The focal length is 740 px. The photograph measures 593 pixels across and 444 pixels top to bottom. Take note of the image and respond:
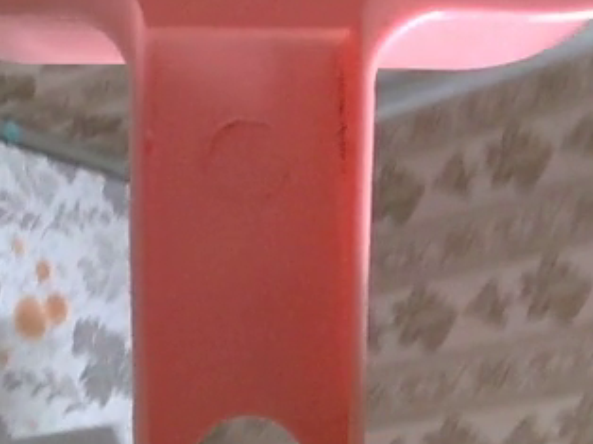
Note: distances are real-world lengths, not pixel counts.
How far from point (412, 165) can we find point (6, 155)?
0.432 meters

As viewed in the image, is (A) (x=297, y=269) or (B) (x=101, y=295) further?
(B) (x=101, y=295)

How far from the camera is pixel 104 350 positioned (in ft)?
2.442

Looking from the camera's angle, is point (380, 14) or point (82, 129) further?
point (82, 129)

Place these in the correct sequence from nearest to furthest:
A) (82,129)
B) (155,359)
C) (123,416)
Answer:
1. (155,359)
2. (123,416)
3. (82,129)

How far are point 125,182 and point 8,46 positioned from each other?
0.810 meters

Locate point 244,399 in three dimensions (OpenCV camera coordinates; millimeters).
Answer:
(-6, 19, 77)

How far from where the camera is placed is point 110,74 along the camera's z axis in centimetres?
69.3

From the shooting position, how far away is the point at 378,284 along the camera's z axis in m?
0.827

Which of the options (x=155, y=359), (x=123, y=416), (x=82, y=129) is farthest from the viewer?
(x=82, y=129)

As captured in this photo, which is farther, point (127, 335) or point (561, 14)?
point (127, 335)

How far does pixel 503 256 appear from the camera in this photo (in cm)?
78.3

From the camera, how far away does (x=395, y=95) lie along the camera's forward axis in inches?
33.06

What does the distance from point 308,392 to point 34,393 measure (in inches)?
24.29

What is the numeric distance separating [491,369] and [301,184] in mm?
737

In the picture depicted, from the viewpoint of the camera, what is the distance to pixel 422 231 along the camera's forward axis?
32.19 inches

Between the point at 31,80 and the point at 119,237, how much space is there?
22.4 cm

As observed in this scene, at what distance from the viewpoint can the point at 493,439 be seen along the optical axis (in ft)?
2.494

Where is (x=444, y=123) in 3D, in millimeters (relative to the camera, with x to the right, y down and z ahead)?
(161, -108, 826)

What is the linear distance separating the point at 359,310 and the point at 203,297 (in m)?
0.016

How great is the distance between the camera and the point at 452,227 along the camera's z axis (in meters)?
0.806

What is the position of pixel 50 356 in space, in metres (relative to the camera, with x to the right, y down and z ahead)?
(-0.229, 0.125, 0.664)

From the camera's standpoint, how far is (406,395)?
0.797m
